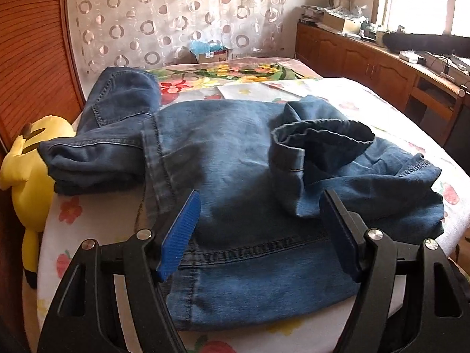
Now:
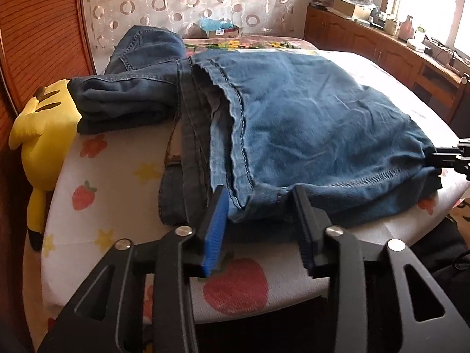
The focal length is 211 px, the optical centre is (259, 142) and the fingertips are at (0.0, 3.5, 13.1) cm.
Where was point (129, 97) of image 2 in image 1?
[94, 168]
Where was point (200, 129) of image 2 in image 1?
[166, 205]
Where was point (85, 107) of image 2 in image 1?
[55, 175]
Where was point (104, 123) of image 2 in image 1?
[78, 187]
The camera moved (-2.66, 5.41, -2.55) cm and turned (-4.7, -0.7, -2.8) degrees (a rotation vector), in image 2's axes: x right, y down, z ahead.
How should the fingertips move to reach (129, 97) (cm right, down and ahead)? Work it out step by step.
Match in image 1: (94, 168)
Lens distortion: too large to triangulate
Estimated depth: about 19.6 cm
Right of the camera: about -14.3 cm
Down from the camera: about -5.0 cm
From the fingertips = (right, down, depth) - fingertips = (-14.3, -5.0, 19.6) - (0.0, 3.5, 13.1) = (-14.3, -8.5, 6.5) cm
Would the fingertips close on that exact spot? no
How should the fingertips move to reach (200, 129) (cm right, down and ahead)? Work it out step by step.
Match in image 1: (166, 205)
Lens distortion: too large to triangulate
Estimated depth: about 18.8 cm
Right of the camera: about -5.5 cm
Down from the camera: about -1.2 cm
From the fingertips = (right, down, depth) - fingertips = (-5.5, -1.2, 18.8) - (0.0, 3.5, 13.1) = (-5.5, -4.7, 5.7) cm
Would the fingertips close on that exact spot? no
